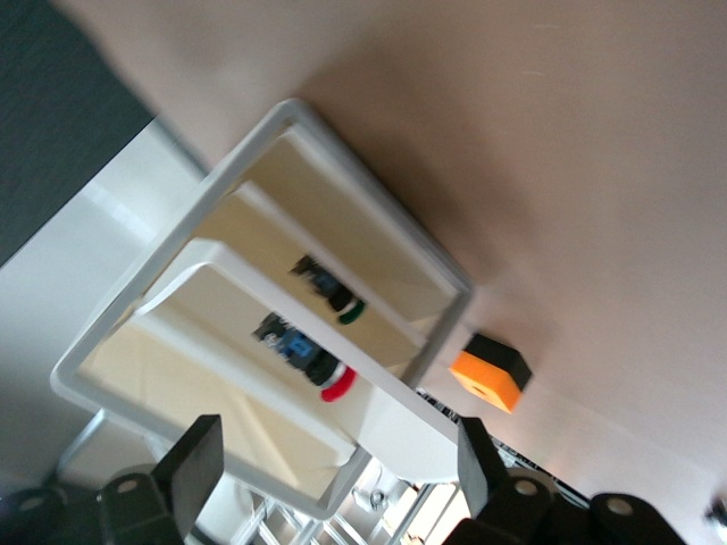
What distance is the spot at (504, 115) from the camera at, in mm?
~248mm
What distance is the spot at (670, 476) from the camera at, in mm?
~587mm
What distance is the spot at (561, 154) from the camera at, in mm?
~245mm
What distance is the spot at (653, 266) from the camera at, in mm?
~272mm
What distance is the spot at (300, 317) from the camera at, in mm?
~248mm
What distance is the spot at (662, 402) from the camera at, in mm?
~420mm
